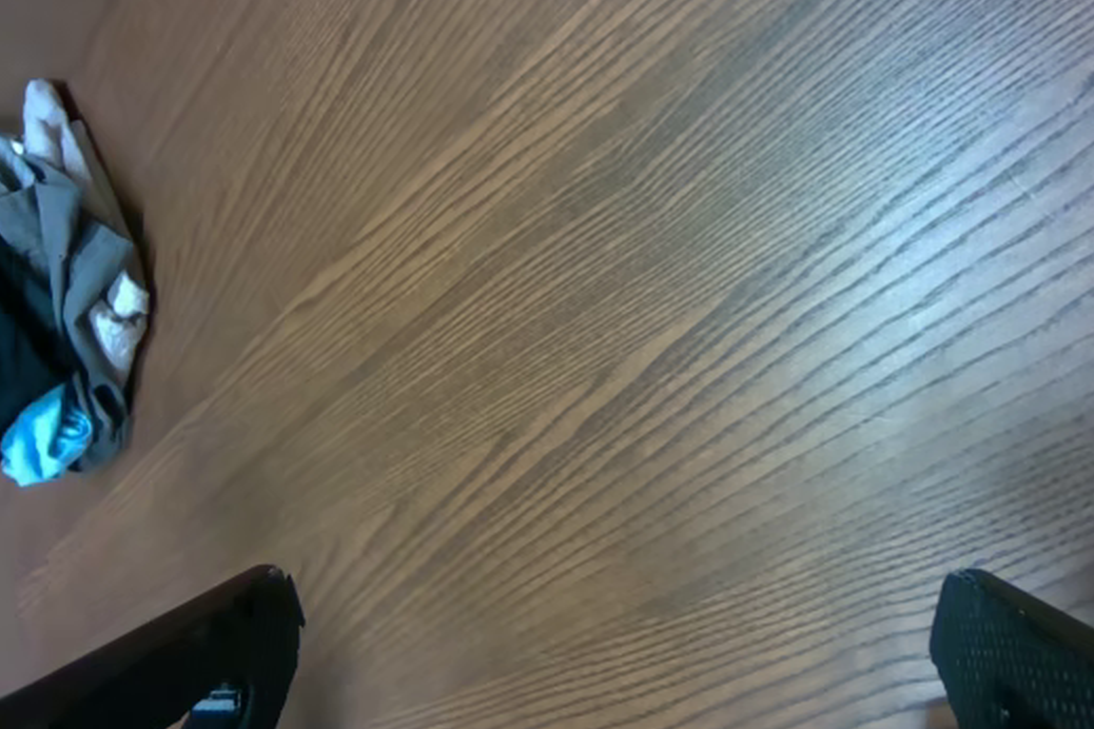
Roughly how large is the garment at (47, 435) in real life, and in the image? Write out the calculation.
Physical span: about 8.5 cm
Endpoints: (9, 474), (76, 407)
Apparent span = sqrt((76 - 9)^2 + (474 - 407)^2) = 95 px
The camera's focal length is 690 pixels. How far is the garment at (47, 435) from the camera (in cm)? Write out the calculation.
Distance from the camera = focal length * physical span / apparent span = 690 * 8.5 / 95 = 61.7 cm
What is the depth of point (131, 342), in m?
0.59
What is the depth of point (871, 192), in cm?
27.1
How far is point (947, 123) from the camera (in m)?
0.26
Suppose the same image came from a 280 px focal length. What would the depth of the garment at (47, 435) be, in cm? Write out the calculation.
Distance from the camera = focal length * physical span / apparent span = 280 * 8.5 / 95 = 25.1 cm
